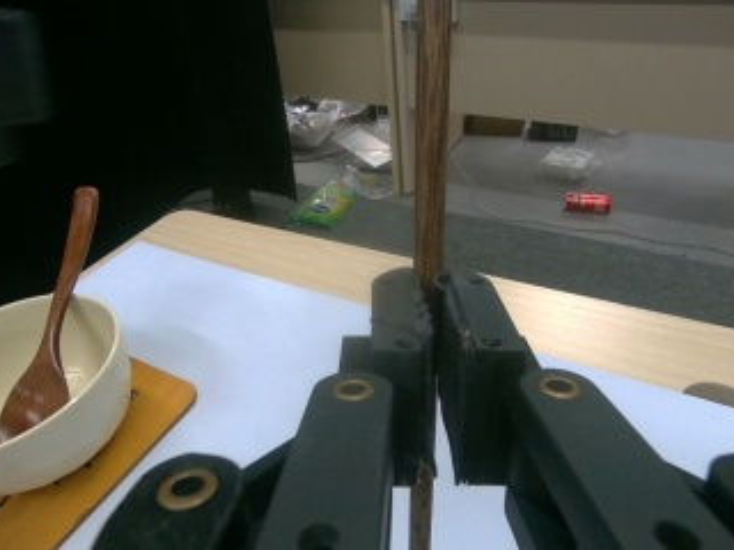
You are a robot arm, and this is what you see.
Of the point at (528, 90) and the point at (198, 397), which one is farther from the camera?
Probably the point at (528, 90).
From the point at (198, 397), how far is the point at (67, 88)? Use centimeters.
I'd say 104.9cm.
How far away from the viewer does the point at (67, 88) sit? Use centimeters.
Roughly 109.3cm.
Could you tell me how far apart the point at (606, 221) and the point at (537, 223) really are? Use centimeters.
I get 22.3cm.
